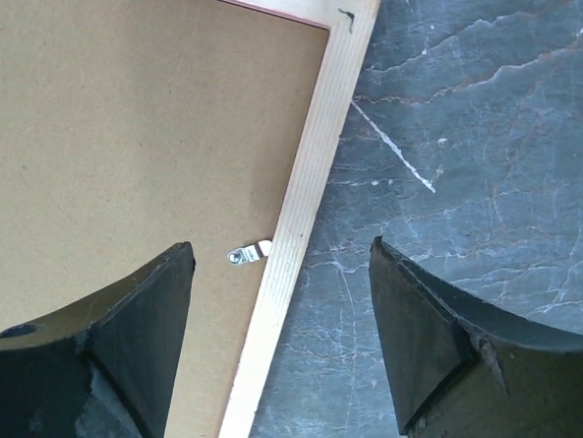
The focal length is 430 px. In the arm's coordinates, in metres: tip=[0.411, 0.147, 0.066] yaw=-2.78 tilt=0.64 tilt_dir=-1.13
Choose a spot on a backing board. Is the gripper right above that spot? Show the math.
Backing board: pixel (88, 113)
Going straight down, the gripper lands at: (288, 211)
Gap right in the picture: about -0.091 m
Gap up in the picture: about 0.044 m
Picture right, in the arm's axes = (cos(yaw), sin(yaw)) = (cos(-2.78), sin(-2.78)) = (-0.935, -0.354)
Picture up, in the arm's axes = (-sin(yaw), cos(yaw)) = (0.354, -0.935)
Move = gap right * picture right + gap up * picture up = -0.091 * (-0.935, -0.354) + 0.044 * (0.354, -0.935) = (0.101, -0.009) m
Target = tip + move = (0.411, 0.147) + (0.101, -0.009) = (0.512, 0.138) m
Length of the move = sqrt(0.101^2 + (-0.009)^2) = 0.101 m
Lined up (within 0.02 m)? 0.101 >= 0.02, so no
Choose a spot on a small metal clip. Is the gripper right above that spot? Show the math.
Small metal clip: pixel (251, 253)
Going straight down, the gripper lands at: (288, 211)
Gap right in the picture: about -0.018 m
Gap up in the picture: about -0.023 m
Picture right, in the arm's axes = (cos(yaw), sin(yaw)) = (cos(-2.78), sin(-2.78)) = (-0.935, -0.354)
Picture up, in the arm's axes = (-sin(yaw), cos(yaw)) = (0.354, -0.935)
Move = gap right * picture right + gap up * picture up = -0.018 * (-0.935, -0.354) + (-0.023) * (0.354, -0.935) = (0.009, 0.028) m
Target = tip + move = (0.411, 0.147) + (0.009, 0.028) = (0.420, 0.175) m
Length of the move = sqrt(0.009^2 + 0.028^2) = 0.029 m
Lined up (within 0.02 m)? 0.029 >= 0.02, so no
